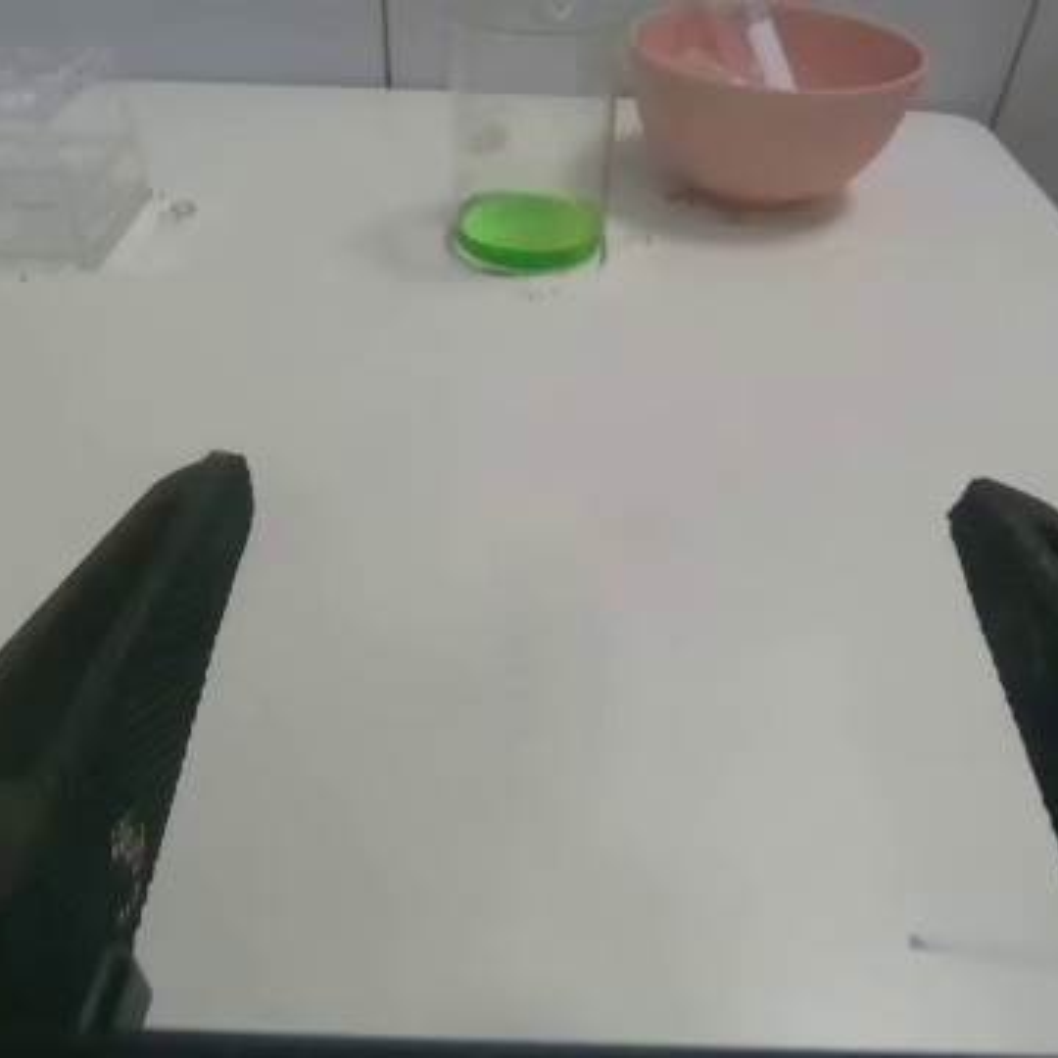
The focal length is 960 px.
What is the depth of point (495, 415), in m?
0.367
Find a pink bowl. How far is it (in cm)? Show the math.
Position in the image: (759, 145)
Opposite edges: (635, 98), (902, 112)
Size in pixels = √((902 - 635)² + (112 - 98)²) = 267 px
Real size ≈ 12.8 cm
Distance from the camera = focal length · real size / size in pixels = 960 · 12.8 / 267 = 46.0 cm
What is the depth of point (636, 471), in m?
0.344
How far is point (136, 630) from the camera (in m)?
0.089
